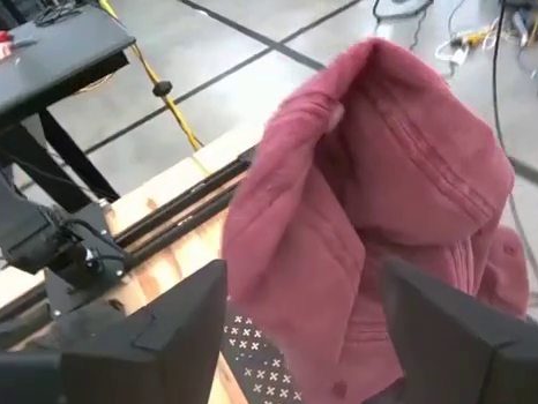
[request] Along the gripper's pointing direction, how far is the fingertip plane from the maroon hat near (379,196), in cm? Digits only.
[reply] 10
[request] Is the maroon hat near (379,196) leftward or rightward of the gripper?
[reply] right
